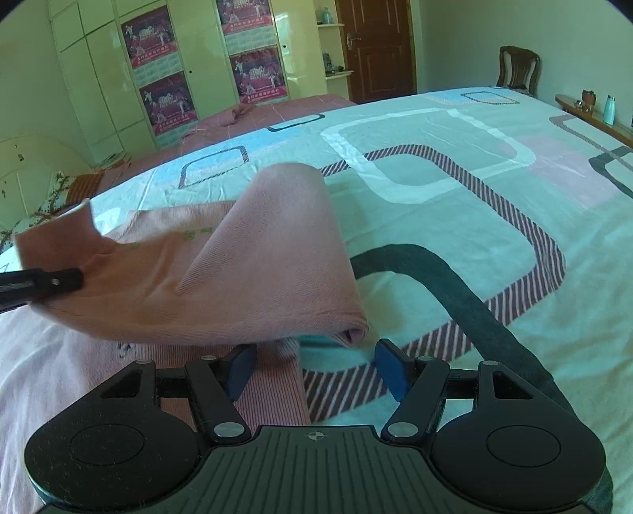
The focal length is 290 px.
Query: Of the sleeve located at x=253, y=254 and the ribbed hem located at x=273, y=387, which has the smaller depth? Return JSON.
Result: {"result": "ribbed hem"}
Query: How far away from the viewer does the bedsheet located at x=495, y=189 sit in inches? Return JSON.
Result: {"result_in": 9.5}
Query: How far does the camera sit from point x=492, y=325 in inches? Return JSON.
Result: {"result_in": 5.9}
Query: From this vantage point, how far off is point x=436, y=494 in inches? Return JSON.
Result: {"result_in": 1.5}
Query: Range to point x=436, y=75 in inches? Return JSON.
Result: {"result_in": 94.0}
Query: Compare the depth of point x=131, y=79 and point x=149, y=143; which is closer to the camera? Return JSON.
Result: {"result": "point x=131, y=79"}
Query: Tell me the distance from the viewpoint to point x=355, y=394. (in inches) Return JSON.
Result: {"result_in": 5.5}
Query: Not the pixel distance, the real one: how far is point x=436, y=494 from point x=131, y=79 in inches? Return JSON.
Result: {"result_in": 101.7}
